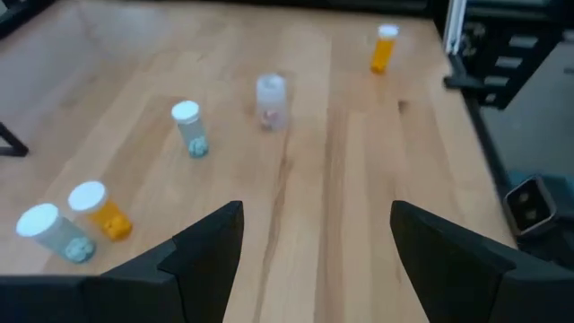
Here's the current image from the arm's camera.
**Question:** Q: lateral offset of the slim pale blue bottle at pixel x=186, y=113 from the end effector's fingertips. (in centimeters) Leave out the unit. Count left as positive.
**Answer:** 11.1

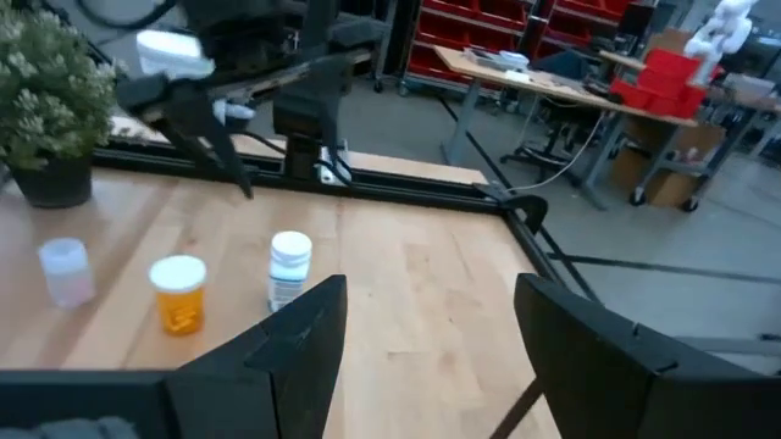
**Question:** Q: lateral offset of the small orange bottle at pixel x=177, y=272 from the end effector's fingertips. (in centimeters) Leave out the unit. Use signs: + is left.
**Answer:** 20.2

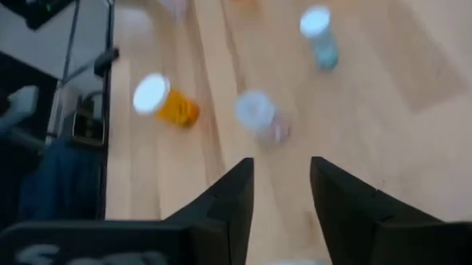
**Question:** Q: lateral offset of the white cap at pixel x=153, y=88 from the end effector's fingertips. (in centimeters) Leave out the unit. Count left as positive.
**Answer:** 12.1

